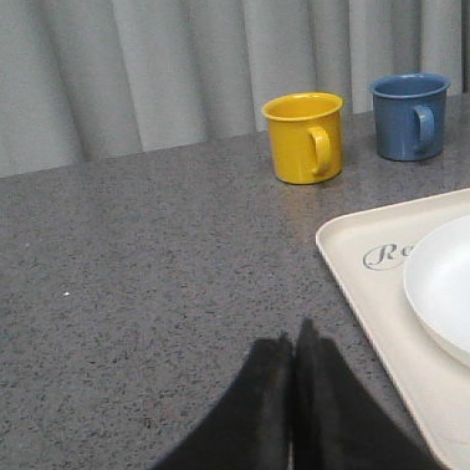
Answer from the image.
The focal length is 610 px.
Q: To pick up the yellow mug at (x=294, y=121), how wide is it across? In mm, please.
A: 68 mm
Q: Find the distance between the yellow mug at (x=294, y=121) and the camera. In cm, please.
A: 55.6 cm
